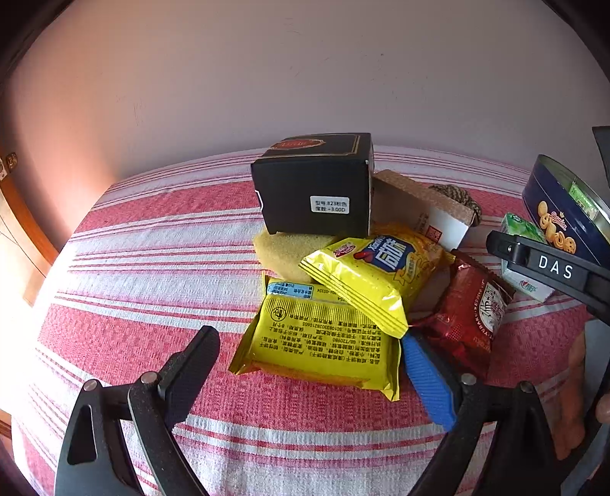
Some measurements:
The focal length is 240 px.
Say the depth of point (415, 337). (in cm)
9 centimetres
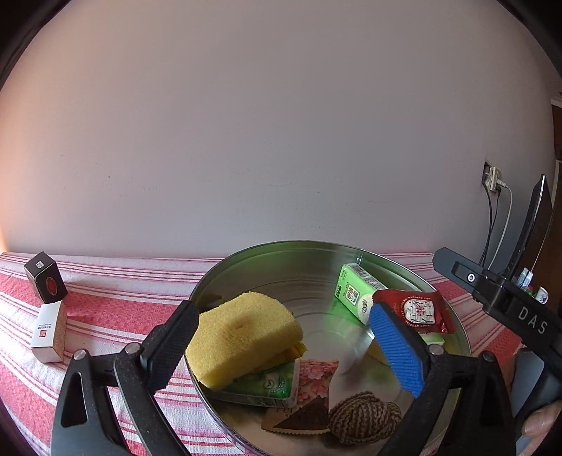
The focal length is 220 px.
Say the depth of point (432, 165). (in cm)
37 centimetres
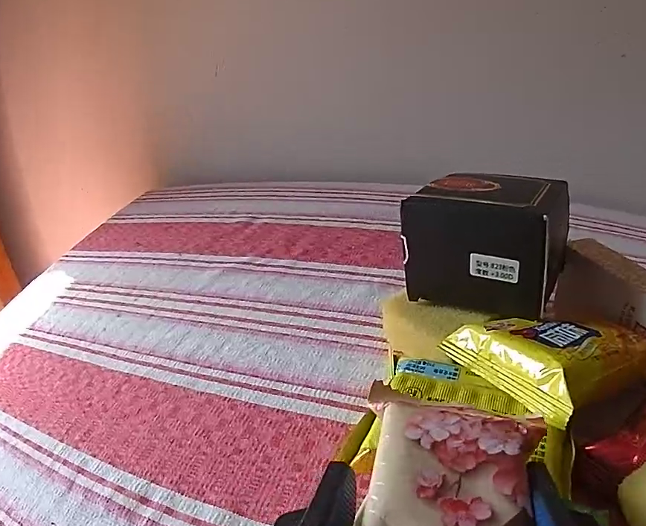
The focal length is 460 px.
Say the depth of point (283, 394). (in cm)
22 centimetres
